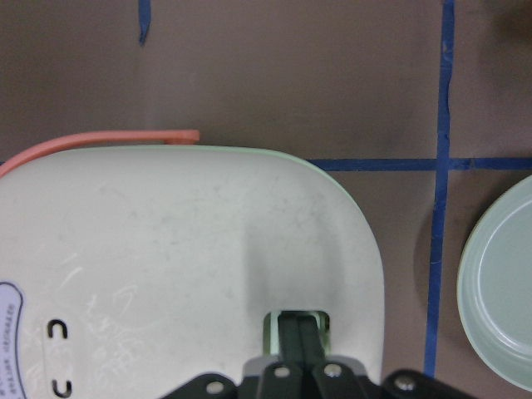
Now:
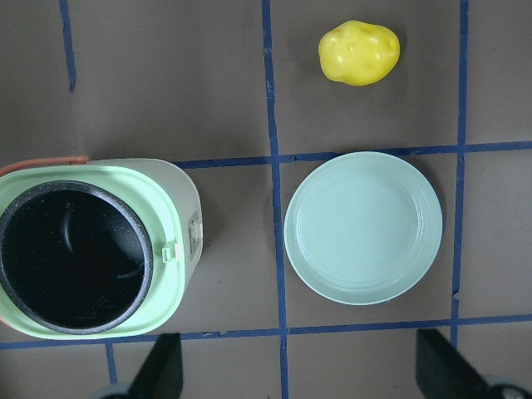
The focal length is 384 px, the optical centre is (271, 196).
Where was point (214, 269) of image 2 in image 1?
hidden
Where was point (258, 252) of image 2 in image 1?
[402, 304]
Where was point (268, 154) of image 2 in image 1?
[433, 155]
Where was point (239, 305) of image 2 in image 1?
hidden
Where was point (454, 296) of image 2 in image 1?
out of view
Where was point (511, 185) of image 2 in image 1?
out of view
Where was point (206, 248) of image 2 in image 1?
hidden
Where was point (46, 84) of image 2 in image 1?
[105, 30]
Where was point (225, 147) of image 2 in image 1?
[368, 142]
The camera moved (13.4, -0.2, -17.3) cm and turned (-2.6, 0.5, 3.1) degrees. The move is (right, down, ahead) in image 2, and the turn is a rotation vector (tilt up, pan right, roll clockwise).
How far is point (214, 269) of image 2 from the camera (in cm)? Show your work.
In image 1: hidden, so can't triangulate
Estimated depth ≈ 52.2 cm
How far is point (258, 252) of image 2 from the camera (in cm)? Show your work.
In image 1: (402, 304)
Lens distortion: small
Without the rotation = (402, 304) rotated by (2.6, -0.5, -3.1) degrees = (402, 278)
Parallax in x = 402 - 258 = 144 px
Pixels from centre = 402 - 271 = 131 px
Depth = (focal length * move right - pixels from centre * move ahead) / parallax = (384 * 13.4 - 131 * (-17.3)) / 144 = (5145.6 - (-2266.3)) / 144 = 7411.9 / 144 = 51.5 cm
